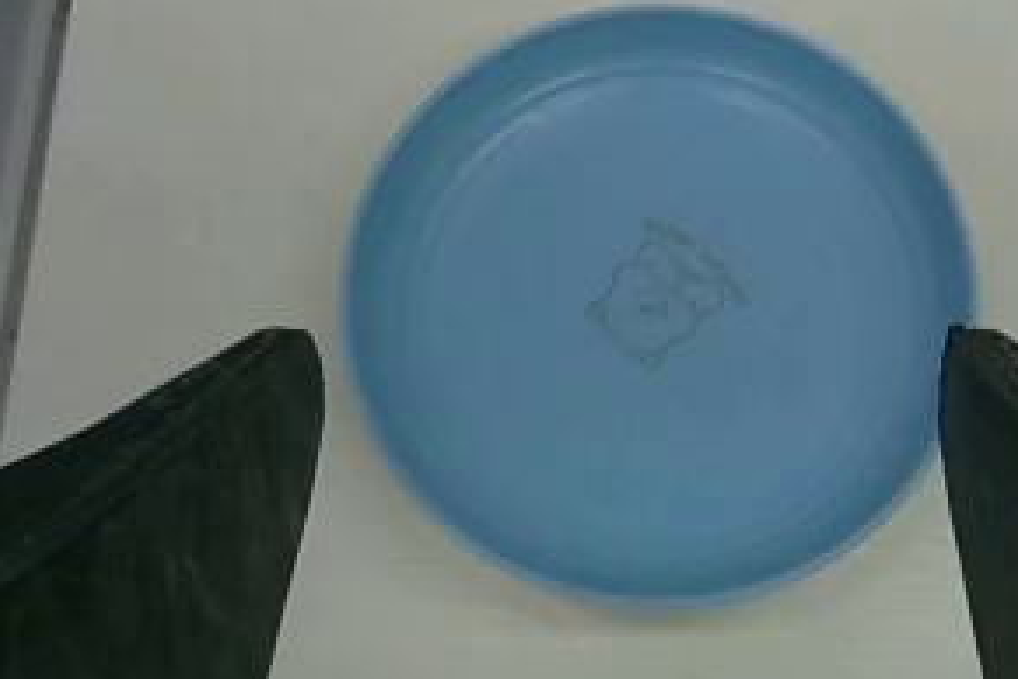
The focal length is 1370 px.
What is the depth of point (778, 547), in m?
0.42
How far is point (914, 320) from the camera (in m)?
0.45
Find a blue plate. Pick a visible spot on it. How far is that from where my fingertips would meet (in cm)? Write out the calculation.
Where the fingertips would meet: at (623, 358), depth: about 14.9 cm
Blue plate: at (655, 285), depth: about 46.2 cm
Ahead = object depth - fingertip depth = 46.2 - 14.9 = 31.3 cm
Right of the fingertips: about -0.2 cm
Down from the fingertips: about 1.0 cm
Distance = sqrt(ahead^2 + right^2 + down^2) = sqrt(31.3^2 + (-0.2)^2 + 1.0^2) = 31.3 cm
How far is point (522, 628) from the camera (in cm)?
43.9
